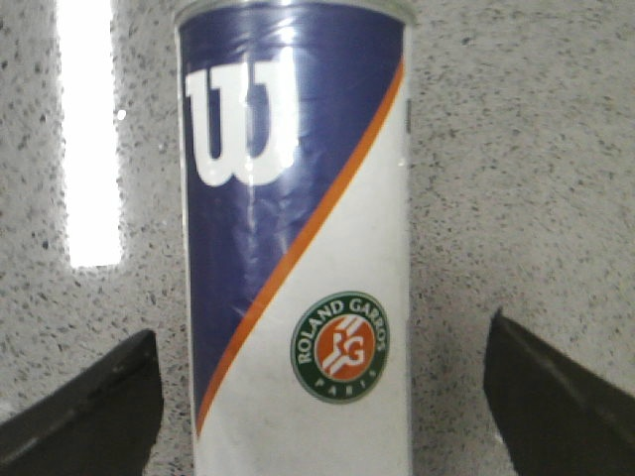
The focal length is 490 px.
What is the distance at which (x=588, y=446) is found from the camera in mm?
76

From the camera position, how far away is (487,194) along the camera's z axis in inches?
8.47

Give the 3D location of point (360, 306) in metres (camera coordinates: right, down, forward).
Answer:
(0.012, 0.022, 0.131)

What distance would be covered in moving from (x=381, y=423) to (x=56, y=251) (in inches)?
5.08

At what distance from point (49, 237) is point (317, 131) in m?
0.116

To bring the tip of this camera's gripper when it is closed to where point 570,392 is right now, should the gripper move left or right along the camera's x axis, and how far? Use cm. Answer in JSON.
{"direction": "right", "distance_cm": 3.9}

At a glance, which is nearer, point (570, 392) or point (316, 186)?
point (570, 392)

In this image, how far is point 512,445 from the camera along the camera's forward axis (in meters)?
0.103

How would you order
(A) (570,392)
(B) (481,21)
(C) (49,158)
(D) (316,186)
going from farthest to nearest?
(B) (481,21) > (C) (49,158) > (D) (316,186) > (A) (570,392)

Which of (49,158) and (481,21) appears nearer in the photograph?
(49,158)

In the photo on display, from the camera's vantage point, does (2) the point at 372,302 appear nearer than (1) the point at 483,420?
Yes

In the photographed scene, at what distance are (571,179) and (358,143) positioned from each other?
0.473 ft

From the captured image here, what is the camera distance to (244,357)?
0.426ft

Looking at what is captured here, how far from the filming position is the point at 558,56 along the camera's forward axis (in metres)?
0.217

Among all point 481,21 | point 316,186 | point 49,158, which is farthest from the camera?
point 481,21

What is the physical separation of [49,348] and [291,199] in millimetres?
121

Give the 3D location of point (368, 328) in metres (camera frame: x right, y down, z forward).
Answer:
(0.015, 0.028, 0.132)

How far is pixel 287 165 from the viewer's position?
0.400 ft

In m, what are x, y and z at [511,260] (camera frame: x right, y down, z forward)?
(0.088, 0.015, 0.220)

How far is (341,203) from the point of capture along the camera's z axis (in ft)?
0.414

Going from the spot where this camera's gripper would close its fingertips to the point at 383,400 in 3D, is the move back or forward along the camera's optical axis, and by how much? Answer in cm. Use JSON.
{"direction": "forward", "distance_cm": 2.1}

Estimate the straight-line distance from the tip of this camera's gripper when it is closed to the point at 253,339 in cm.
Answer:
2.2

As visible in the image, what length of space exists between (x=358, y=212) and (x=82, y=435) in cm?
7.9

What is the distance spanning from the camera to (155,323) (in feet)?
0.621

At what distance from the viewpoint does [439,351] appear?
0.216 m

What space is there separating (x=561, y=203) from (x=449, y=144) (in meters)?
0.061

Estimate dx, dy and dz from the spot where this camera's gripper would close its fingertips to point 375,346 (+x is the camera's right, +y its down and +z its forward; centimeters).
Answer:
(1.4, 0.1, 1.8)
